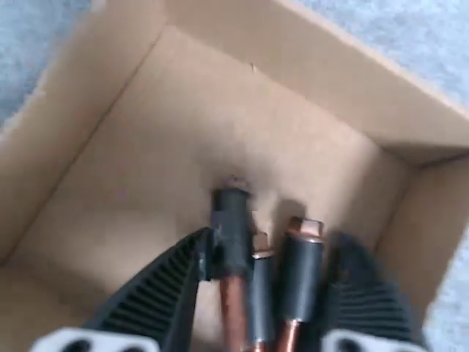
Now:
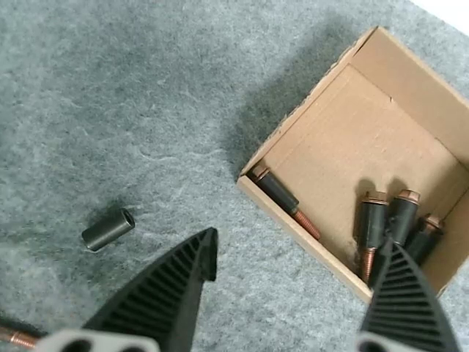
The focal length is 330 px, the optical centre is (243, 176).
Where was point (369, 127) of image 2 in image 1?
[225, 120]
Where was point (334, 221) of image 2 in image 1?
hidden
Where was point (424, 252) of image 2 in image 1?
hidden
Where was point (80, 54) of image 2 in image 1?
out of view
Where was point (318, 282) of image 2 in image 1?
out of view
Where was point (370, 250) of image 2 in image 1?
[254, 342]
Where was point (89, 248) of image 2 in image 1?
out of view
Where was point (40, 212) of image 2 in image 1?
out of view
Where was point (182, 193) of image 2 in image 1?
out of view
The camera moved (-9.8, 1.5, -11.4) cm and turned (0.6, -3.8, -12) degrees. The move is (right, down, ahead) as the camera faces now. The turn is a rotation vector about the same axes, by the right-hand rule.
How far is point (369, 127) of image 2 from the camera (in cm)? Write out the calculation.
Match in image 1: (225, 120)
Lens distortion: small
Corrected for the turn = (225, 120) rotated by (-0.6, 3.8, 12) degrees = (258, 123)
Disparity in x = 258 - 369 = -111 px
Pixels from centre = 258 - 243 = 15 px
Depth = (focal length × move right - pixels from centre × move ahead) / disparity = (330 × (-9.8) - 15 × (-11.4)) / (-111) = (-3234 - (-171)) / (-111) = -3063 / (-111) = 27.6 cm
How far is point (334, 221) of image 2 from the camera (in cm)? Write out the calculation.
Match in image 1: hidden, so can't triangulate
Depth by eye ≈ 26.5 cm
